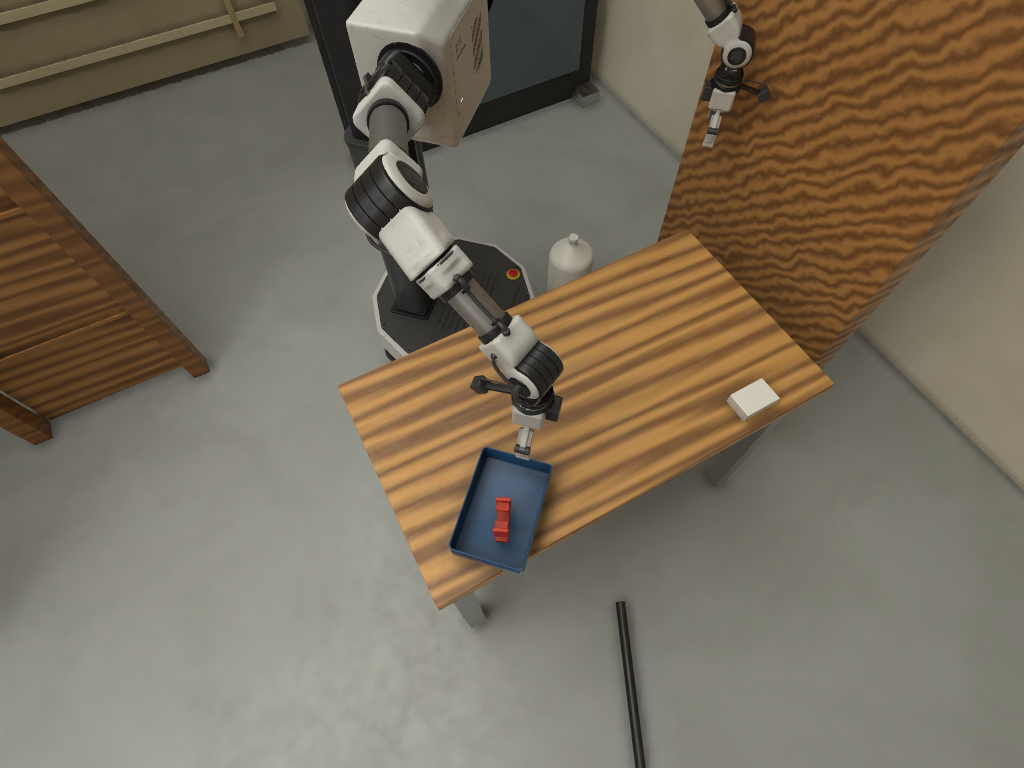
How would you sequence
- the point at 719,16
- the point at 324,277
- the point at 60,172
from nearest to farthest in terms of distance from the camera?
the point at 719,16, the point at 324,277, the point at 60,172

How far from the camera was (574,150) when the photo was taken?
8.858 ft

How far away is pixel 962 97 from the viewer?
996 mm

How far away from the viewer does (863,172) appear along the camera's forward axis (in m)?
1.222

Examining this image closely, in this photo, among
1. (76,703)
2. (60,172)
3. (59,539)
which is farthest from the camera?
(60,172)

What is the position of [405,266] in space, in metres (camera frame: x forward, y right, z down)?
(0.757, -0.143, -0.158)

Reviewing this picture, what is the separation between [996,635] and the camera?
1644 millimetres

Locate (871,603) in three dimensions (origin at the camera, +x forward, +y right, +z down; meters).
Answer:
(1.692, 1.077, 0.657)

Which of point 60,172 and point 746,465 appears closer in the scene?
point 746,465

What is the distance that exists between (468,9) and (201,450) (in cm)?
163.4

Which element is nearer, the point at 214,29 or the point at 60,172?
the point at 60,172

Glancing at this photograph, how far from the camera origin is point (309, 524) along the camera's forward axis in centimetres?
183.7

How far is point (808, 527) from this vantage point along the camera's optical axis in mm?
1805

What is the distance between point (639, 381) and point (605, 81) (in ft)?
7.401

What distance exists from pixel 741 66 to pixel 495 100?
167.0 cm

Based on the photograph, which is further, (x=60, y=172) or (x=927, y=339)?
(x=60, y=172)

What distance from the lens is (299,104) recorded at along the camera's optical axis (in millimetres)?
2907

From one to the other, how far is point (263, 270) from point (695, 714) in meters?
2.230

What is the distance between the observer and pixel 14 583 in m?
1.761

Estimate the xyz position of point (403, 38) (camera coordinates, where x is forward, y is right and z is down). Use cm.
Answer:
(101.8, -19.5, -62.3)

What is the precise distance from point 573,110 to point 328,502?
2.220 meters

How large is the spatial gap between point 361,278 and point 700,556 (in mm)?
1657

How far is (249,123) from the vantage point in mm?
2839
